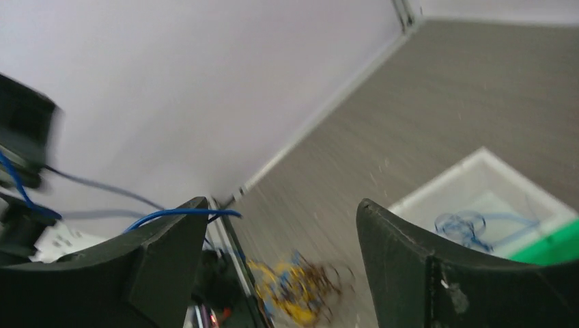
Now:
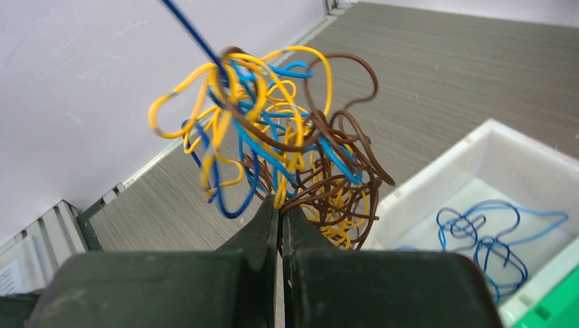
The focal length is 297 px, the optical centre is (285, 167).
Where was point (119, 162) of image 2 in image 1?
[243, 171]
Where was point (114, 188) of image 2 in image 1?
[240, 189]
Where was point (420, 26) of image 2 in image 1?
[483, 42]
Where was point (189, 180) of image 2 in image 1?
[285, 186]
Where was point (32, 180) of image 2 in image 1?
[196, 185]
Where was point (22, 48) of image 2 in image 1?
[190, 109]
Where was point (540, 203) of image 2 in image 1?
[528, 216]
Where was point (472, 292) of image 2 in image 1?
on the gripper
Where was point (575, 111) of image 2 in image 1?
out of view
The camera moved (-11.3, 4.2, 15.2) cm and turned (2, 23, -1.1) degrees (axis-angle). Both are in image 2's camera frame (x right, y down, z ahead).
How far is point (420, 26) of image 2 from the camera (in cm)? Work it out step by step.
In image 1: (483, 42)
Lens distortion: small
Corrected for the turn = (483, 42) rotated by (-2, -23, 1.1) degrees = (342, 74)
Shift in x = 342 - 420 = -78 px
Pixels from centre = 342 - 285 = 57 px
Depth = (focal length * move right - pixels from centre * move ahead) / shift = (297 * (-11.3) - 57 * 15.2) / (-78) = (-3356.1 - 866.4) / (-78) = -4222.5 / (-78) = 54.1 cm
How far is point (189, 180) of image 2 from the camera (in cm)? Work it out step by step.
In image 1: (285, 186)
Lens distortion: small
Corrected for the turn = (285, 186) rotated by (-2, -23, 1.1) degrees = (158, 197)
Shift in x = 158 - 189 = -31 px
Pixels from centre = 158 - 285 = -127 px
Depth = (focal length * move right - pixels from centre * move ahead) / shift = (297 * (-11.3) - (-127) * 15.2) / (-31) = (-3356.1 - (-1930.4)) / (-31) = -1425.7 / (-31) = 46.0 cm
